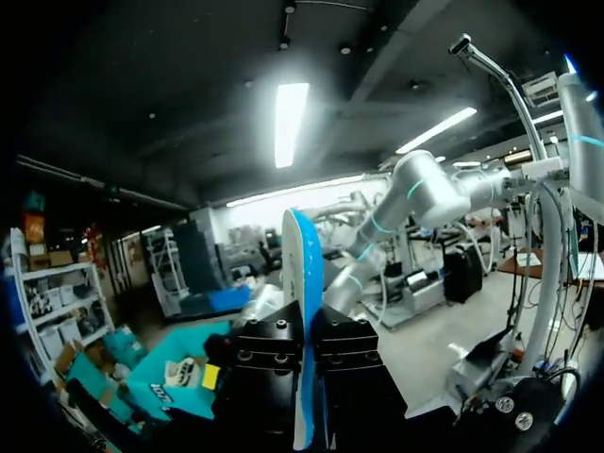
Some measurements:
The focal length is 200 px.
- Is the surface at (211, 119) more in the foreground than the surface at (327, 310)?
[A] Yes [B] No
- B
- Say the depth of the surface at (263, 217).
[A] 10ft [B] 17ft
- B
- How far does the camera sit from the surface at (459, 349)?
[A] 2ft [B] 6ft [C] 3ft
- C
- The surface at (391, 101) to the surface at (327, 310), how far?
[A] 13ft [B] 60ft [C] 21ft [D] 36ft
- A
